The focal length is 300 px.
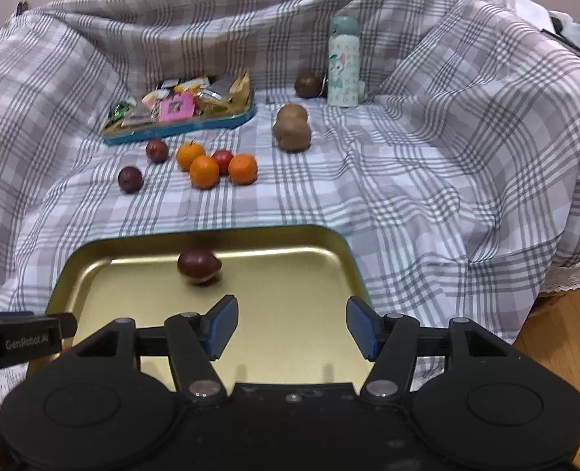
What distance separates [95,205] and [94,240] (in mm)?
99

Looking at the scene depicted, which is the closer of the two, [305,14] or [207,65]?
[305,14]

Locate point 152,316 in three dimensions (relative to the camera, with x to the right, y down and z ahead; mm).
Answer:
(-134, 79, 268)

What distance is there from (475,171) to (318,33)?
1.382ft

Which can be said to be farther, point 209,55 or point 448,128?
point 209,55

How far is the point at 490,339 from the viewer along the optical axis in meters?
0.070

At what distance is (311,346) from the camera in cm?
25.1

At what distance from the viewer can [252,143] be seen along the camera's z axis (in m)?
0.459

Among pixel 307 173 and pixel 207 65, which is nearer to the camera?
pixel 307 173

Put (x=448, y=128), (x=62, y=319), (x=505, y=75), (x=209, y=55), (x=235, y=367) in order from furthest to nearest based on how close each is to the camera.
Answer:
(x=209, y=55), (x=448, y=128), (x=505, y=75), (x=235, y=367), (x=62, y=319)

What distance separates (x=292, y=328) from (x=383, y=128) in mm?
397

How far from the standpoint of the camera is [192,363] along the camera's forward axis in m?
0.066

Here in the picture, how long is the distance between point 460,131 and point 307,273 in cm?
31.5

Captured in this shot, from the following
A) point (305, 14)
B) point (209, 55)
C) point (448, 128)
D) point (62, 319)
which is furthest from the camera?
point (209, 55)

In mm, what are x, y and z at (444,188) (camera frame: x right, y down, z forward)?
(196, -58, 346)

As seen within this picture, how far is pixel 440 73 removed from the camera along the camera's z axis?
42.9cm

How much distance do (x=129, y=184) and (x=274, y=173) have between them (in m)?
0.198

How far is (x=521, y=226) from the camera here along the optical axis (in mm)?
262

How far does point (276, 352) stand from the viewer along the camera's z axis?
0.247m

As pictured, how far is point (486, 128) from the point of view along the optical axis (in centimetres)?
32.9

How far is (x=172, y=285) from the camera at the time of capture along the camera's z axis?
294 mm

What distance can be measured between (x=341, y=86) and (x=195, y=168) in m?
0.346

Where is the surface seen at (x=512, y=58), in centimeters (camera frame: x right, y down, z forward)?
(28.7, -22.8, 26.2)
